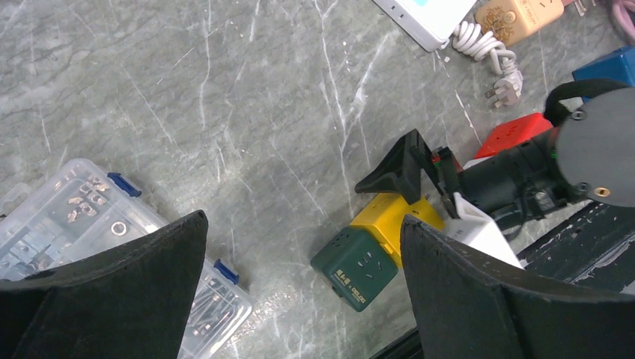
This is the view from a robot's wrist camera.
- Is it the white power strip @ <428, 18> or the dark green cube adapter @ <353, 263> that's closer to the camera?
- The dark green cube adapter.
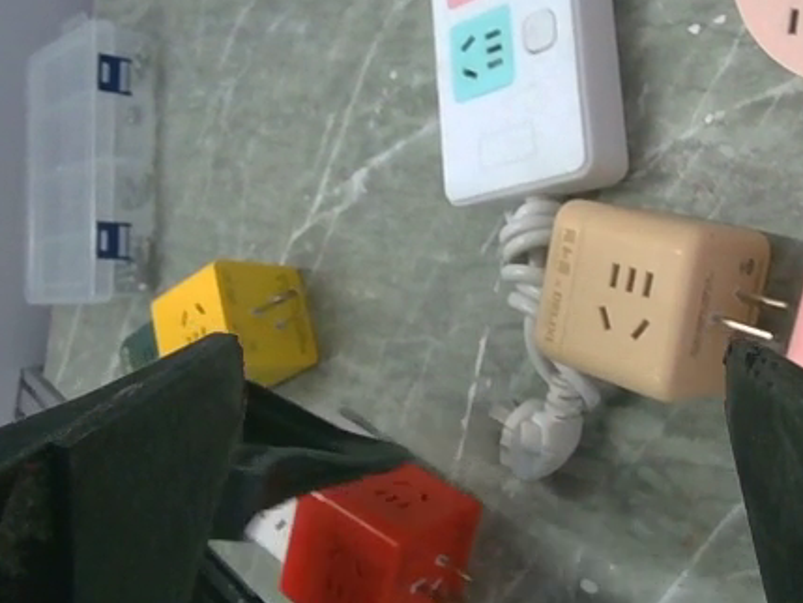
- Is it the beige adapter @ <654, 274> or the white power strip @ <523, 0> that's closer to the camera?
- The beige adapter.
